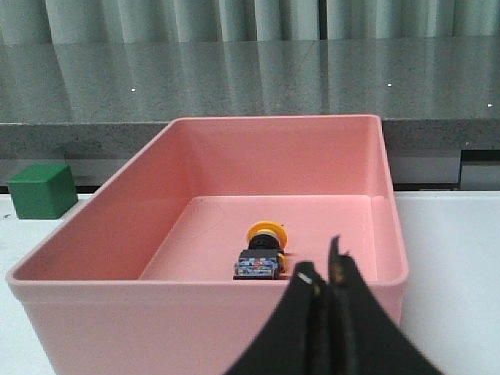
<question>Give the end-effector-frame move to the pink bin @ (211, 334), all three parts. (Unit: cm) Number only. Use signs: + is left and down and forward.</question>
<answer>(6.7, 13.0, 14.3)</answer>
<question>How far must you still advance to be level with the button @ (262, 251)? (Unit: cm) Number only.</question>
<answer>27.4</answer>
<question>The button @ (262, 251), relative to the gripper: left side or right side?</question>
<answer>left</answer>
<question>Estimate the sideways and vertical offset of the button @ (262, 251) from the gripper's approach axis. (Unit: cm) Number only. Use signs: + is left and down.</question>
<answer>(5.2, 15.1)</answer>
